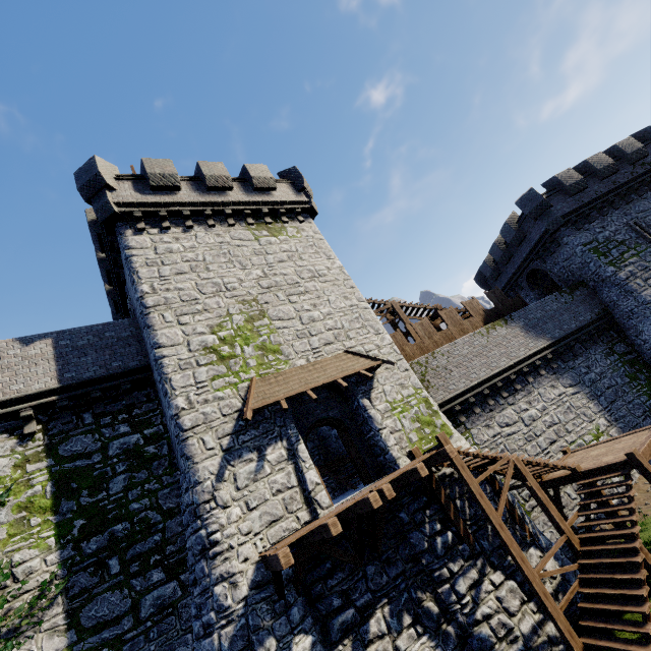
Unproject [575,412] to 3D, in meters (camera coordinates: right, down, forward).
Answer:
(13.47, 4.69, 17.56)

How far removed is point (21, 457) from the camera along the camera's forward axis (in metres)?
10.8

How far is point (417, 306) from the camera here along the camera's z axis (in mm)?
21203

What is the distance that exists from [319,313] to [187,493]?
8.48 meters

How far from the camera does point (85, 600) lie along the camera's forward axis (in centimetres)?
939

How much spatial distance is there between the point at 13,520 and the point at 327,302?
13.0 meters

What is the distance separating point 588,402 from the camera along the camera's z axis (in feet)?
58.9

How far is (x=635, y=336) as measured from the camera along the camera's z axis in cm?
1959

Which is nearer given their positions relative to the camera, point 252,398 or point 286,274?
point 252,398

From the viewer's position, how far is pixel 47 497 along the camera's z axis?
34.1 ft

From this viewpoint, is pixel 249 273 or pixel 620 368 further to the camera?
pixel 620 368

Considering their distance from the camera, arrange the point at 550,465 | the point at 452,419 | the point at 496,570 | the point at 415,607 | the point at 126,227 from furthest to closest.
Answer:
the point at 452,419
the point at 126,227
the point at 550,465
the point at 496,570
the point at 415,607

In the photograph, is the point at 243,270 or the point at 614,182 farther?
the point at 614,182

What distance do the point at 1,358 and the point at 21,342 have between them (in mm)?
812

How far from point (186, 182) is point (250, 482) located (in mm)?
14287

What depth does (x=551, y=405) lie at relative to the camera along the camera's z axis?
17.6m

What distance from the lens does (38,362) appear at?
476 inches

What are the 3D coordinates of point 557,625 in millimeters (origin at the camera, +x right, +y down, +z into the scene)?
(6125, 7895, 8578)

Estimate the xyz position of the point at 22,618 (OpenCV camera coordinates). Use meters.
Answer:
(-8.19, 7.95, 8.81)

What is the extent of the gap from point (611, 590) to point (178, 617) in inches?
482

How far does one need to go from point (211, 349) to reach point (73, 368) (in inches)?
214

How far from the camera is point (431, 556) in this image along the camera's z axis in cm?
1028

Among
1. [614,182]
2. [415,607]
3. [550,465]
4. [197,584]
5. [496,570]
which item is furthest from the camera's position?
[614,182]
